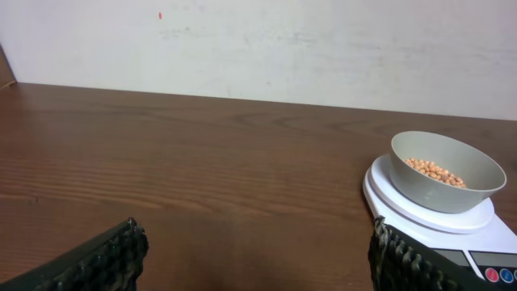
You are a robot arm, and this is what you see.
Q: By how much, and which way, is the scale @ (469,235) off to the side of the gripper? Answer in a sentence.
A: Lining my fingers up with the scale takes a sideways move of 23.1 cm right.
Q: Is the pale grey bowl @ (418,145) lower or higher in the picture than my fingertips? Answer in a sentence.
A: In the picture, the pale grey bowl @ (418,145) appears higher than the fingertips.
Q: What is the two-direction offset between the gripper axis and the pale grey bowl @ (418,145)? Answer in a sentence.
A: The alignment correction needed for the pale grey bowl @ (418,145) in the gripper's frame is 21.7 cm right and 8.4 cm down.
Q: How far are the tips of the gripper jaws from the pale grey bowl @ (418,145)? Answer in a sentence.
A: The distance separating the pale grey bowl from the fingertips is 34.2 cm.
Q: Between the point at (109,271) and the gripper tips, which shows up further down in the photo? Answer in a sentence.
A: The point at (109,271) is further down in the photo.
